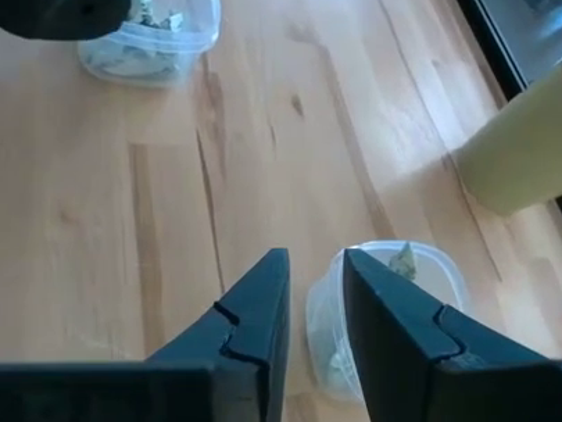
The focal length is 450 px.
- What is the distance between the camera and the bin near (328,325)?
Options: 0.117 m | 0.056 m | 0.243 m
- 0.243 m
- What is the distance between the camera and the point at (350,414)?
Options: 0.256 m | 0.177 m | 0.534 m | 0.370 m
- 0.256 m
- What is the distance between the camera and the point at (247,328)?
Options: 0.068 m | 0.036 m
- 0.068 m
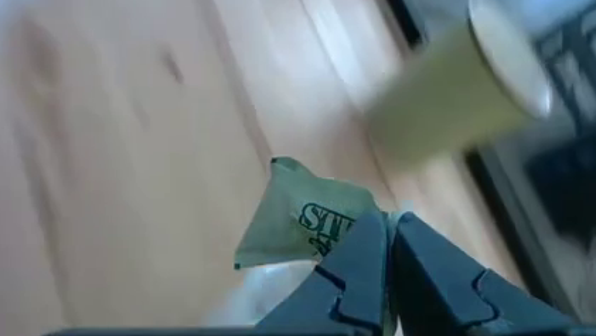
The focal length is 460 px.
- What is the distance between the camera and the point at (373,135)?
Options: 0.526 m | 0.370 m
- 0.370 m
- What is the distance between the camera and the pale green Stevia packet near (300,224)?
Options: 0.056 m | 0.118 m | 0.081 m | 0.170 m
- 0.118 m
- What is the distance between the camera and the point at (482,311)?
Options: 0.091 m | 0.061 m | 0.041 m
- 0.061 m
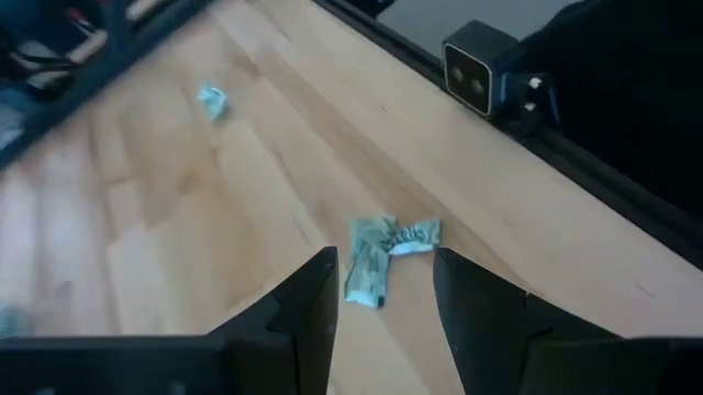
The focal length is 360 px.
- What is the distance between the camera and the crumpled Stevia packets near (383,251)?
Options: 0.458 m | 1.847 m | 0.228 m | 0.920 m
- 0.228 m
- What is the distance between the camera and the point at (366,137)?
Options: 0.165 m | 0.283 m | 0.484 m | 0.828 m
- 0.283 m
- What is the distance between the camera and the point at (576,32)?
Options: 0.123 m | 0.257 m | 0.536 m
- 0.257 m
